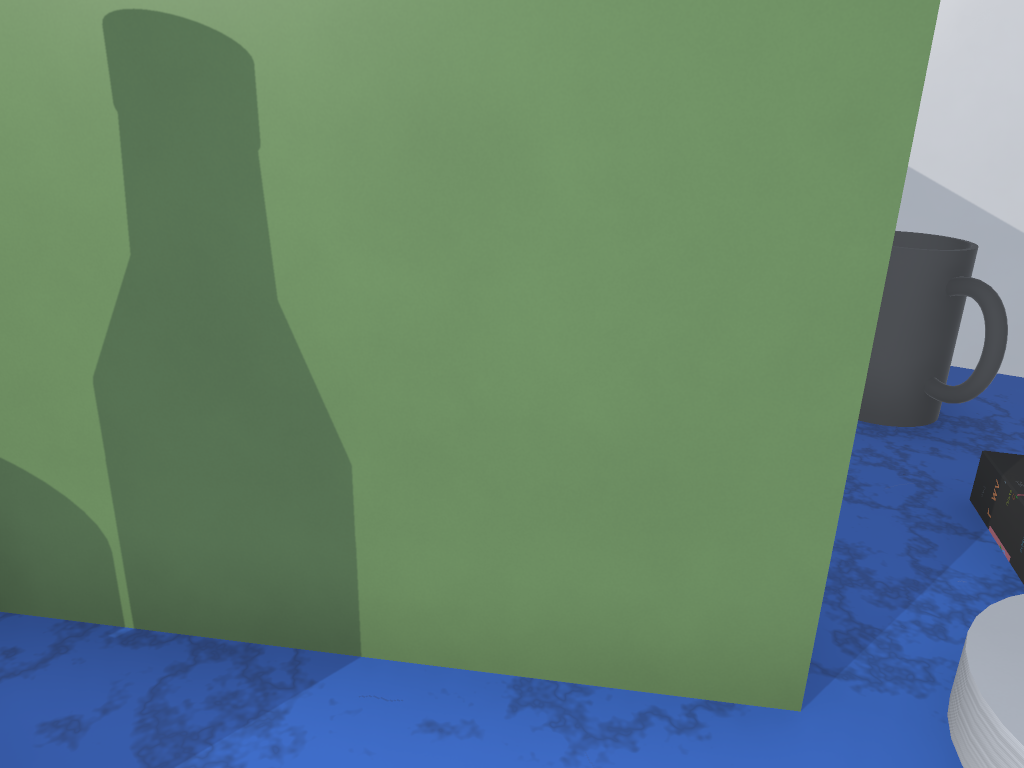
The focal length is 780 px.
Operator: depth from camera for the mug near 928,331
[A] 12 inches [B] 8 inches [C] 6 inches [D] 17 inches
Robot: D
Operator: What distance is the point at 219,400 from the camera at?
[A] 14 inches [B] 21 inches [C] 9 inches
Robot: C
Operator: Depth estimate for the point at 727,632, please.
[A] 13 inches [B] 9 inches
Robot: B
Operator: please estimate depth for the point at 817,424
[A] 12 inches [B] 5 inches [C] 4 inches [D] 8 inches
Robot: D
